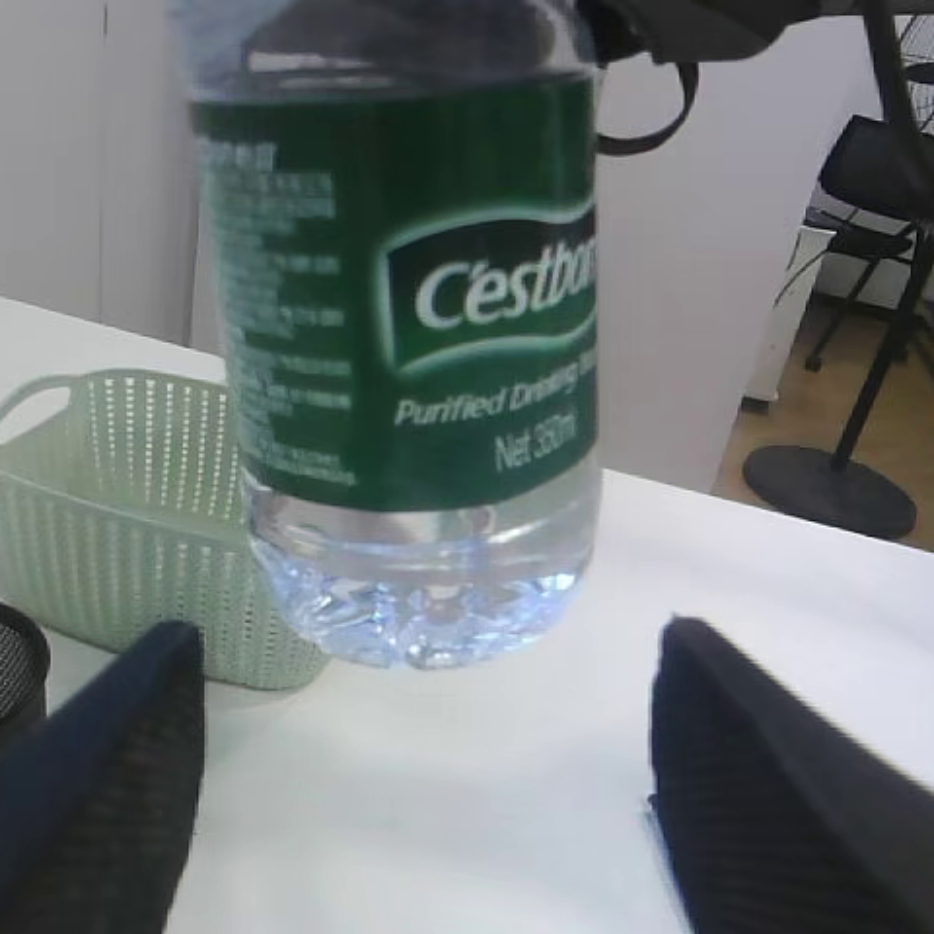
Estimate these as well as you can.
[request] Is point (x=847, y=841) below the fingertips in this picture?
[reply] yes
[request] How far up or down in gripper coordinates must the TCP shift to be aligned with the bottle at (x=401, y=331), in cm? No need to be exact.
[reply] up: 4
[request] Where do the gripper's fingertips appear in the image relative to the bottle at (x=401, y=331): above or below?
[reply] below
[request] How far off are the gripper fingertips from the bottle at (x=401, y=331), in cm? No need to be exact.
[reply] 4
